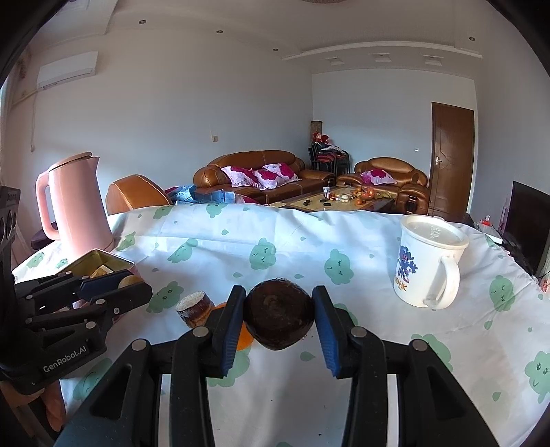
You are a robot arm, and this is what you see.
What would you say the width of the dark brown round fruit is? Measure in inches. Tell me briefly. Roughly 1.5 in.
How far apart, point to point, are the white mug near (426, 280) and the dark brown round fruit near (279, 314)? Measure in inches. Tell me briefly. Looks like 7.7 in.
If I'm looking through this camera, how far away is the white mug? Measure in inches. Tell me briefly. Roughly 7.7 in from the viewpoint.
